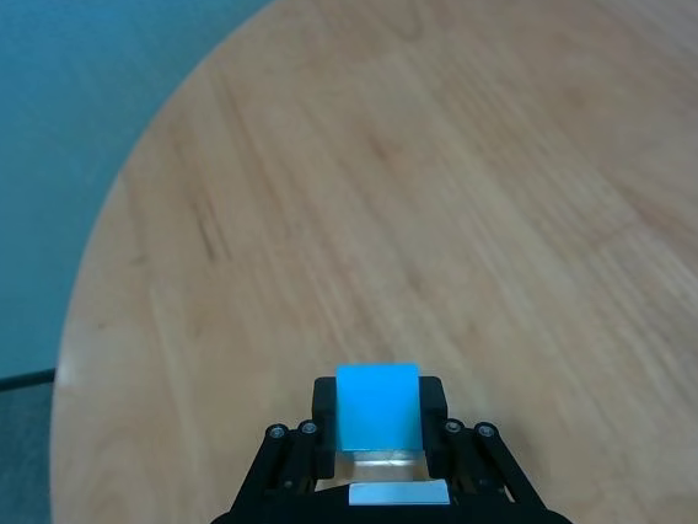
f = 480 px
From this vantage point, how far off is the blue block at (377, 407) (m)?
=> That's 0.164 metres.
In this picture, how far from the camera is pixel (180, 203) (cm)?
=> 26.2 centimetres.
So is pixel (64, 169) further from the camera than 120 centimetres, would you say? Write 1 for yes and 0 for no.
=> 0
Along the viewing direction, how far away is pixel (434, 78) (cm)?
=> It's roughly 28.3 centimetres from the lens.
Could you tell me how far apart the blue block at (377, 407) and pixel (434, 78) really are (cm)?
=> Approximately 20.2 centimetres.
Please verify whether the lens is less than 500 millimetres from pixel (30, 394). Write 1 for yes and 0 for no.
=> 0
